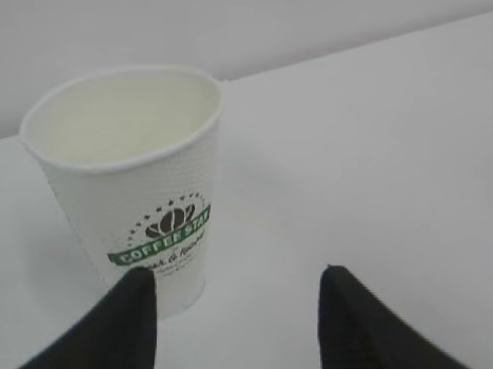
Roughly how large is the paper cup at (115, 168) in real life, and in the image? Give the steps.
Physical size ≈ 10.9 cm
Opposite edges: (105, 282), (125, 67)
Size in pixels = √((125 - 105)² + (282 - 67)²) = 216 px
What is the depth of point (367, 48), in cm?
55.4
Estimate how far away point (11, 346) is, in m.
0.255
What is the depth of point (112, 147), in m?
0.267
